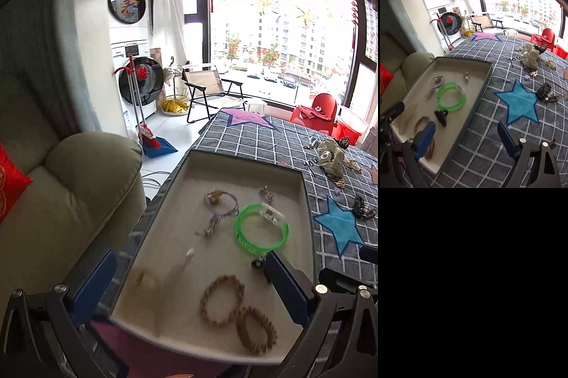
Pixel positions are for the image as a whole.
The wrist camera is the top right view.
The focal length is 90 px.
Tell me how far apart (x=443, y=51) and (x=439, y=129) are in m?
1.281

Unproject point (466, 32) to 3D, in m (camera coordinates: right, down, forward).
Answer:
(-0.131, -1.416, 1.674)

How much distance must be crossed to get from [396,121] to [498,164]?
0.974ft

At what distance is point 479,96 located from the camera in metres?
0.190

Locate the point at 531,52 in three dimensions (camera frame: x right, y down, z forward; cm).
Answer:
(18.9, -13.6, 22.0)

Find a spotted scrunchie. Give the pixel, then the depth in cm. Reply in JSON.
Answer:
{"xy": [530, 57], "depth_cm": 22.9}

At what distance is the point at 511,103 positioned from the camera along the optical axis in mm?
197

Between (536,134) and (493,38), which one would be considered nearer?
(536,134)

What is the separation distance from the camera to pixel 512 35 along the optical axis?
138.5 cm

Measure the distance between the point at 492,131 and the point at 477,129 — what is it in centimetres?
3.0

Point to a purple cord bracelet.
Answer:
[437, 83]

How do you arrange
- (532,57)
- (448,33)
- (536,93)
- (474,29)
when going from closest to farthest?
(536,93) < (532,57) < (448,33) < (474,29)

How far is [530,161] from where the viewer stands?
0.117 m

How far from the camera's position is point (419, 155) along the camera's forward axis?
0.054 m

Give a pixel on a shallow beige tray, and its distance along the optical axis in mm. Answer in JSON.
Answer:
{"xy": [486, 80], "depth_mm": 211}

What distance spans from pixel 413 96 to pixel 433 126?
0.203 metres

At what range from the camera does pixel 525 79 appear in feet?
0.751

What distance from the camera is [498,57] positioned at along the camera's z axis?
0.966ft

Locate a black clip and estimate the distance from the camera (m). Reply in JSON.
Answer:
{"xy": [441, 116], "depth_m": 0.176}

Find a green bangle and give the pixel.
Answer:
(451, 96)

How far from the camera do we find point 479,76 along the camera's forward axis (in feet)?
0.816

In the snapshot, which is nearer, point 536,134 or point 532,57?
point 536,134
